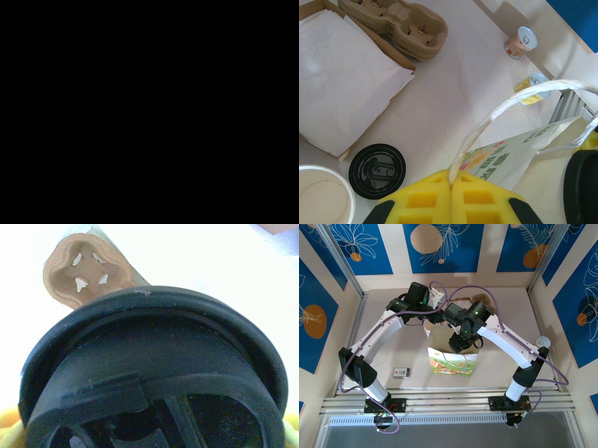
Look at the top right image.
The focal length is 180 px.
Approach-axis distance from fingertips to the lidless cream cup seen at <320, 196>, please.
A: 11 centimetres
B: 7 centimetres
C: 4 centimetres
A
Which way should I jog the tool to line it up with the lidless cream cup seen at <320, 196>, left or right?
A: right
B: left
B
